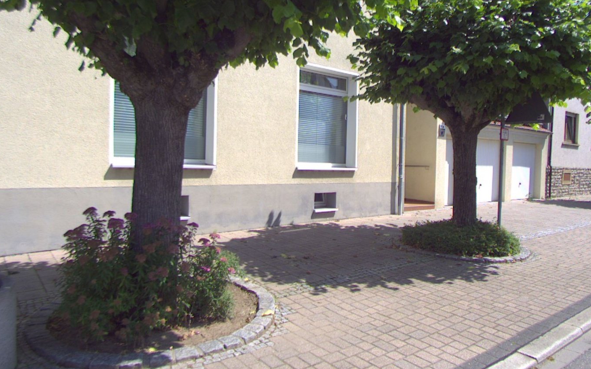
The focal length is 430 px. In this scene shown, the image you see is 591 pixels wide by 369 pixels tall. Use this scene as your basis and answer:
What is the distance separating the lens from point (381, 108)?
10609 millimetres

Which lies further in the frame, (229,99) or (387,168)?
(387,168)

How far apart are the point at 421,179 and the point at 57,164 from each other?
32.1 feet

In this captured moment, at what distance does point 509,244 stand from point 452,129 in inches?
80.7

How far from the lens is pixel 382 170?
1078cm

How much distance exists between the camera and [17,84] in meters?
6.03

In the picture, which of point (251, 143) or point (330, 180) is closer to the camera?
point (251, 143)

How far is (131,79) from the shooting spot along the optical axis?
3.68 m

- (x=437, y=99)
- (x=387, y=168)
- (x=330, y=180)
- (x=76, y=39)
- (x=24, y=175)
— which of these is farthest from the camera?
(x=387, y=168)

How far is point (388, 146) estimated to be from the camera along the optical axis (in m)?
10.8

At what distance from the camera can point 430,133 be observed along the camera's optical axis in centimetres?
1266

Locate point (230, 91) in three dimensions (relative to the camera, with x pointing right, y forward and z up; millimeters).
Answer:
(-1203, 8036, 1668)

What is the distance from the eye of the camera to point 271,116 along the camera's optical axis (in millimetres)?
8634

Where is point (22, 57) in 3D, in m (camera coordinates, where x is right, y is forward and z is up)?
(-3.76, 6.05, 1.68)

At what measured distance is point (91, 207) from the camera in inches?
148

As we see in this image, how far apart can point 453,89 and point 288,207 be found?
3991 millimetres

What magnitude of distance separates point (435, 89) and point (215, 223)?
14.6ft

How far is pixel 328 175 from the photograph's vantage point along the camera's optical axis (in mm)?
9661

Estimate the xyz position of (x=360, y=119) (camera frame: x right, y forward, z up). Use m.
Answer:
(1.53, 10.17, 1.47)

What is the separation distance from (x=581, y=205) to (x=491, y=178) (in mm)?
2979

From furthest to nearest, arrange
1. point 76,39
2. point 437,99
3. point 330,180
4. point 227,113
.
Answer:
1. point 330,180
2. point 227,113
3. point 437,99
4. point 76,39

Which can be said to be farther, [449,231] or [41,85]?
[449,231]

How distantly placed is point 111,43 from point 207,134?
15.2 feet
